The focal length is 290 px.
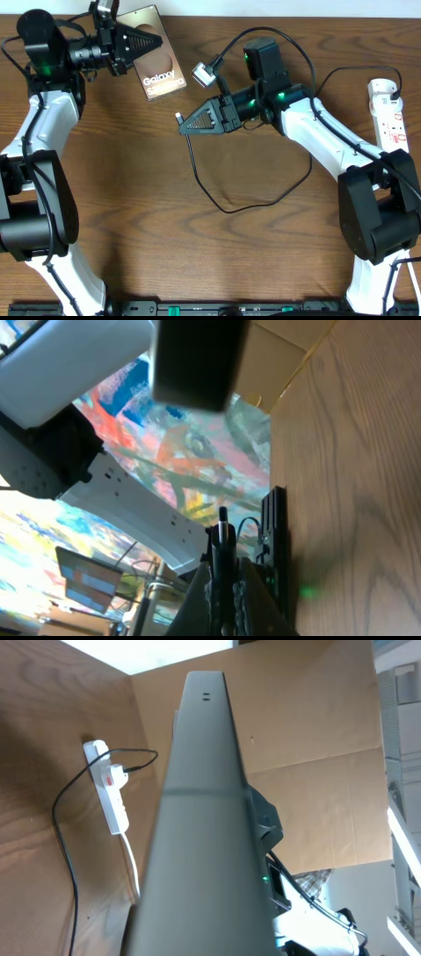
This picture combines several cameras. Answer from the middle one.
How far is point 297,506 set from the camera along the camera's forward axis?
20.18 inches

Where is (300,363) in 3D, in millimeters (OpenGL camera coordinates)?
(240, 305, -748)

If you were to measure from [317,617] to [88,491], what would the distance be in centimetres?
32.4

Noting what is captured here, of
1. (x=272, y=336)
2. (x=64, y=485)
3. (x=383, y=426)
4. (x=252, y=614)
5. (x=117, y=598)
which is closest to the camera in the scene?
(x=252, y=614)

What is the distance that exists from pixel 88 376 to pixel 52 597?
3013mm

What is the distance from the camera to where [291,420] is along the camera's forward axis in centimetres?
68.5

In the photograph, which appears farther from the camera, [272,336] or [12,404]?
[272,336]

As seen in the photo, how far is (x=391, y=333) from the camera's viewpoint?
437 mm

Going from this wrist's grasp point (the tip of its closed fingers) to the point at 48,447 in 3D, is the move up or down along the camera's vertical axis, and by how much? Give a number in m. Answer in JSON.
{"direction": "up", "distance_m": 0.065}

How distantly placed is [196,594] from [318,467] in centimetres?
46.4

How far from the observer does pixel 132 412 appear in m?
0.974

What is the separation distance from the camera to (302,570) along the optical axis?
17.01 inches

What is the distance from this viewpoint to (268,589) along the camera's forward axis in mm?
447

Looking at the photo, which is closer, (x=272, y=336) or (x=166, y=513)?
(x=166, y=513)

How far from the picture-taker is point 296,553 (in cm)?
46.3

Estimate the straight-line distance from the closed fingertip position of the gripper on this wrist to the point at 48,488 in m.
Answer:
0.253

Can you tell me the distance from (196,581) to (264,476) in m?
1.022

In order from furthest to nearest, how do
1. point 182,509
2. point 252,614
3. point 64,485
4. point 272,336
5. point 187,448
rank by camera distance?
point 182,509 → point 187,448 → point 272,336 → point 64,485 → point 252,614

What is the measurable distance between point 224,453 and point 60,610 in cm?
280.7

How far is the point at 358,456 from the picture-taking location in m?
0.404

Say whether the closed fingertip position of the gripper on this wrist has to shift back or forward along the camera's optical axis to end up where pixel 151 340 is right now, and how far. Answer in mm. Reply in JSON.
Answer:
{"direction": "forward", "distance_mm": 96}

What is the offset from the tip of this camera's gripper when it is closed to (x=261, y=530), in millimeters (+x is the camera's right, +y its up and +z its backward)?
(98, -67, -456)

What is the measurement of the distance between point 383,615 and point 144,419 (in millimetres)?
880

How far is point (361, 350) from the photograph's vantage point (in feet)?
1.646

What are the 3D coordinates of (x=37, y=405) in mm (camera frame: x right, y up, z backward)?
(-146, 61, -242)

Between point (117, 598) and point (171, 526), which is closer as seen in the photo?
point (171, 526)

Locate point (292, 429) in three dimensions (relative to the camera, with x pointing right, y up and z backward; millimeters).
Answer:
(192, 114, -659)
